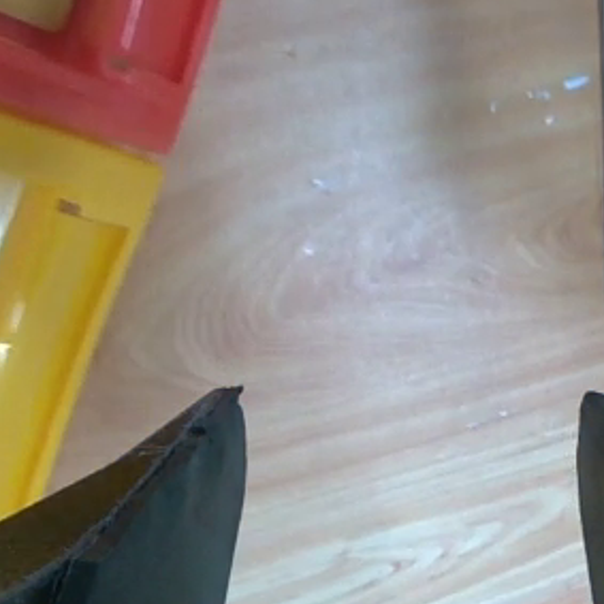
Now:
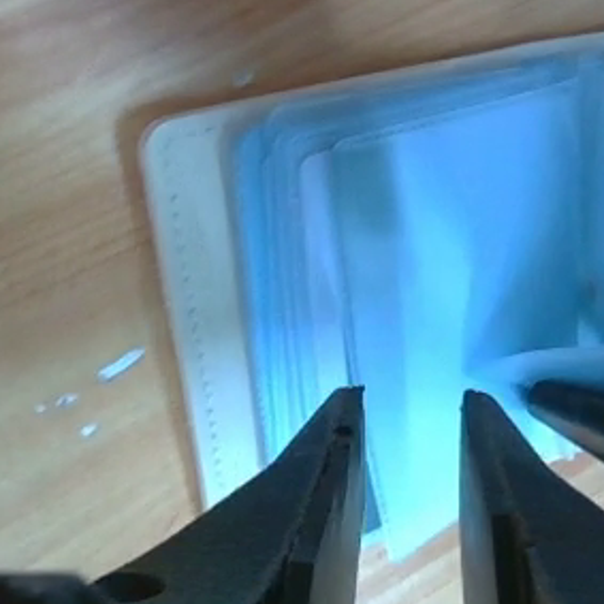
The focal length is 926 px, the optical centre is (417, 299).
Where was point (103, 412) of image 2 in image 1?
[560, 111]
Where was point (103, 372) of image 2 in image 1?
[566, 83]
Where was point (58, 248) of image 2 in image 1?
out of view
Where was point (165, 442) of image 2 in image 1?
[590, 145]
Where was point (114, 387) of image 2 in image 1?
[569, 96]
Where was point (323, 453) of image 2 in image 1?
on the gripper
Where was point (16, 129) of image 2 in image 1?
out of view
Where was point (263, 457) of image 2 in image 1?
out of view
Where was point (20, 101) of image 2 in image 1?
out of view
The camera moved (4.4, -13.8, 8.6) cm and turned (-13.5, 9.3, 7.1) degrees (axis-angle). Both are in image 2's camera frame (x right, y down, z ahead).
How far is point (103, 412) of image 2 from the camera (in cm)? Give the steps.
Same point in image 1: (560, 111)
Lens distortion: small
With the camera's turn undone = (560, 111) rotated by (13.5, -9.3, -7.1) degrees = (373, -137)
Parallax in y = -137 - 412 = -549 px
Pixels from centre = -137 - 299 = -436 px
Depth = (focal length × move down - pixels from centre × move ahead) / parallax = (926 × (-13.8) - (-436) × 8.6) / (-549) = (-12778.8 - (-3749.6)) / (-549) = -9029.2 / (-549) = 16.4 cm
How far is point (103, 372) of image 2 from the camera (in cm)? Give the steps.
Same point in image 1: (566, 83)
Lens distortion: small
With the camera's turn undone = (566, 83) rotated by (13.5, -9.3, -7.1) degrees = (376, -170)
Parallax in y = -170 - 372 = -542 px
Pixels from centre = -170 - 299 = -469 px
Depth = (focal length × move down - pixels from centre × move ahead) / parallax = (926 × (-13.8) - (-469) × 8.6) / (-542) = (-12778.8 - (-4033.4)) / (-542) = -8745.4 / (-542) = 16.1 cm
